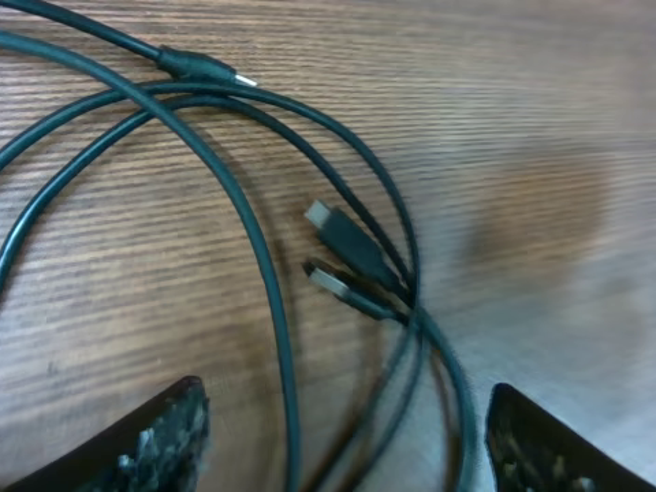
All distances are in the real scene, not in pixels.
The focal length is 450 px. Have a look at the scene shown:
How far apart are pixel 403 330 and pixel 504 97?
0.357ft

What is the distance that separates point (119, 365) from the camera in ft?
0.417

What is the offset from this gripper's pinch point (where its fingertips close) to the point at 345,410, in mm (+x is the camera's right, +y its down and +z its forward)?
(1, 23, 58)

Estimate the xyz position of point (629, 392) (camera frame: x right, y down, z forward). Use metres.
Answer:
(0.153, 0.075, 0.215)

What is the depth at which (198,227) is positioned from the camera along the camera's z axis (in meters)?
0.137

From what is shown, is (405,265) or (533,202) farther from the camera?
(533,202)

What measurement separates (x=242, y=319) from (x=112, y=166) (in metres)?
0.058

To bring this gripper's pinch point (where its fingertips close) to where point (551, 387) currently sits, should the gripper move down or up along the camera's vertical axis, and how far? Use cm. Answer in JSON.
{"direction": "down", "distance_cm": 3.0}

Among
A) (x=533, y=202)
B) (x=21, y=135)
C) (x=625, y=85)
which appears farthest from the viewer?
(x=625, y=85)

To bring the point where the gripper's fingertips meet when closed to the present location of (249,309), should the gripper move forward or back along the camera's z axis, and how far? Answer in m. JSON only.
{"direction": "forward", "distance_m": 0.047}

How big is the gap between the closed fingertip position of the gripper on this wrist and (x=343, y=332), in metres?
0.059

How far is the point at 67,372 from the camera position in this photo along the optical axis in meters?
0.122

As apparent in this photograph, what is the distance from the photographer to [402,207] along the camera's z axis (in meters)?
0.161

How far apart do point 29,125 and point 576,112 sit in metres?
0.216

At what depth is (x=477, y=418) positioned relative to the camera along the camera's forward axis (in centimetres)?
17.6

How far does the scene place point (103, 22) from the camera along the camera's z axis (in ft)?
0.420

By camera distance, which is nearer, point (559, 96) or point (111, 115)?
point (111, 115)

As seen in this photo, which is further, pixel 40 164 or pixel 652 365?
pixel 652 365

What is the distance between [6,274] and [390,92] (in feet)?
0.433

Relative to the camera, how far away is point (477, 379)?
6.95 inches

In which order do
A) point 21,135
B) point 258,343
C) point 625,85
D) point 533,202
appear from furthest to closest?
point 625,85 → point 533,202 → point 258,343 → point 21,135

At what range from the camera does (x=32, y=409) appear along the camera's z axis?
4.69 inches

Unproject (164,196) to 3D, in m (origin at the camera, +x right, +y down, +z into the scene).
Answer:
(-0.048, -0.015, 0.133)

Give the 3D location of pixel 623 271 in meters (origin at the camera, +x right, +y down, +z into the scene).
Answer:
(0.150, 0.013, 0.215)

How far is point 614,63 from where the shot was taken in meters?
0.216

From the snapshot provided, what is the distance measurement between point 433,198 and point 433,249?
2.0 cm

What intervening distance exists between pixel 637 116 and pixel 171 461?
0.856 feet
